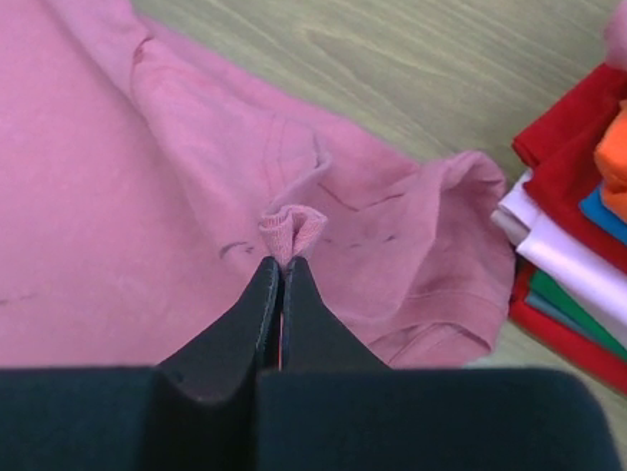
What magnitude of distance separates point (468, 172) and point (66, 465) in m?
0.289

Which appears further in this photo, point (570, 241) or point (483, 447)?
point (570, 241)

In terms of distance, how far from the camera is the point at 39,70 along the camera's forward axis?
334 mm

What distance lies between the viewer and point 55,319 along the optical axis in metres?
0.308

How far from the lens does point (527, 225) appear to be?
11.20 inches

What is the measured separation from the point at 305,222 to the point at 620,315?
0.617ft

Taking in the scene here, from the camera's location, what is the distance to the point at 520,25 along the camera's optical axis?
0.368m

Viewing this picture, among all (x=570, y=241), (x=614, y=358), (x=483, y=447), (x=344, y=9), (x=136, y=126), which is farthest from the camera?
(x=344, y=9)

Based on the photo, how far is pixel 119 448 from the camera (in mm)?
33

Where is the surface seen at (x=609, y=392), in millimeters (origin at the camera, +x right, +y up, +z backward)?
(167, -89, -324)

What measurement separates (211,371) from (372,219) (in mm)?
246

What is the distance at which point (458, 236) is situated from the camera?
322 mm

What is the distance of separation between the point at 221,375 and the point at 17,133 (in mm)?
308

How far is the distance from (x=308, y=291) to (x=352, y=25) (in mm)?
284

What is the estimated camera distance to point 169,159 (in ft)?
0.975

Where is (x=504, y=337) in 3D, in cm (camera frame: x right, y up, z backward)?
(10.9, -5.8, -32.6)

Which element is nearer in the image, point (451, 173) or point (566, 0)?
point (451, 173)

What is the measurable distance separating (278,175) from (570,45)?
8.75 inches

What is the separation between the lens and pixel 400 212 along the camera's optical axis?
0.305 metres

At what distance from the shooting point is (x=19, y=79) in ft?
1.091

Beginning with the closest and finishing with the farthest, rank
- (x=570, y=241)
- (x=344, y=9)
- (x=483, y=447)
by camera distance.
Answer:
(x=483, y=447) → (x=570, y=241) → (x=344, y=9)

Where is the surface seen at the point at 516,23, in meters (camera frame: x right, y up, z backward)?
(0.136, 0.142, -0.368)
